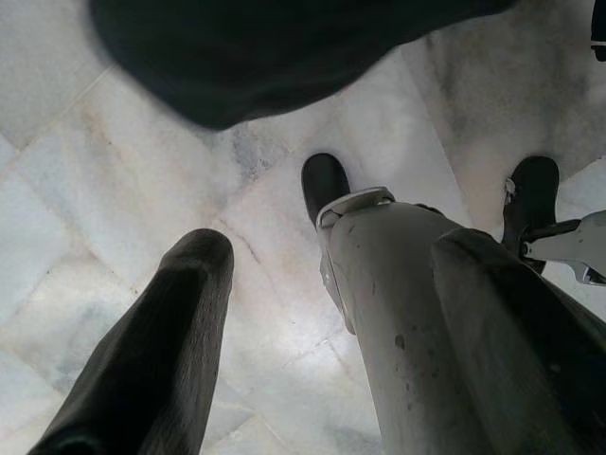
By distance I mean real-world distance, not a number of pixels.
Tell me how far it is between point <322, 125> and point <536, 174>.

12.7 in.

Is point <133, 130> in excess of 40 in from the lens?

Nope.

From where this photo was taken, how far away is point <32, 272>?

24.6 in.

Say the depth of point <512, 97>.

22.2 in.

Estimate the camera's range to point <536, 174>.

22.2 in.

